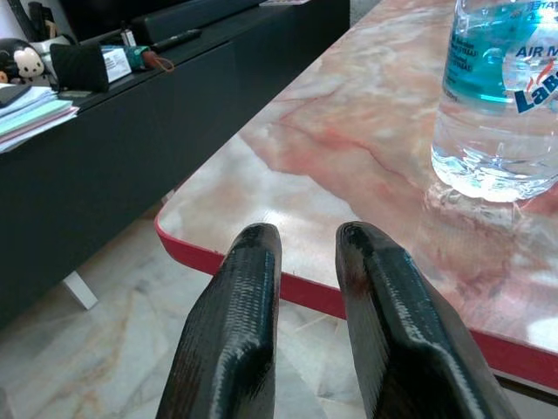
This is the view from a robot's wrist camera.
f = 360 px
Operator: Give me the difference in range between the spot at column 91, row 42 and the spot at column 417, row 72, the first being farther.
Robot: Roughly 28.9 inches
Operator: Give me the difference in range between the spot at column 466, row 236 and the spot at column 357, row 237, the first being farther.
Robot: Roughly 3.2 inches
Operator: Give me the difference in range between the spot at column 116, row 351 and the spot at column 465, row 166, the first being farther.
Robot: Roughly 30.5 inches
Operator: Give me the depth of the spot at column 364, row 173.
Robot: Roughly 7.8 inches
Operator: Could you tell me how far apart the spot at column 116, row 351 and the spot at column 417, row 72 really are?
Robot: Roughly 38.9 inches
